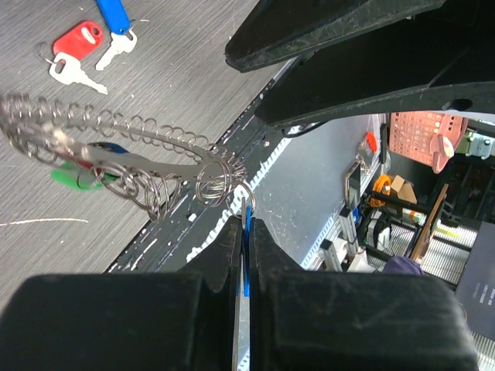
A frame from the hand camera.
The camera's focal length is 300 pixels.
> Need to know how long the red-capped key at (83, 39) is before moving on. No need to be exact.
39 mm
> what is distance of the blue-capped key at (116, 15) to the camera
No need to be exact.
283 mm
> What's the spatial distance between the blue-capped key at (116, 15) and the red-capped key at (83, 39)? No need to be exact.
40 mm
